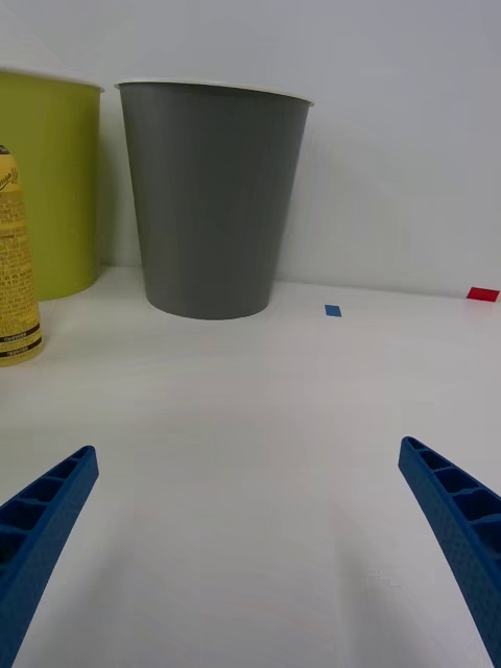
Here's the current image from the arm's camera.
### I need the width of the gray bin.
Roughly 0.169 metres

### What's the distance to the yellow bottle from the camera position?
Roughly 0.334 metres

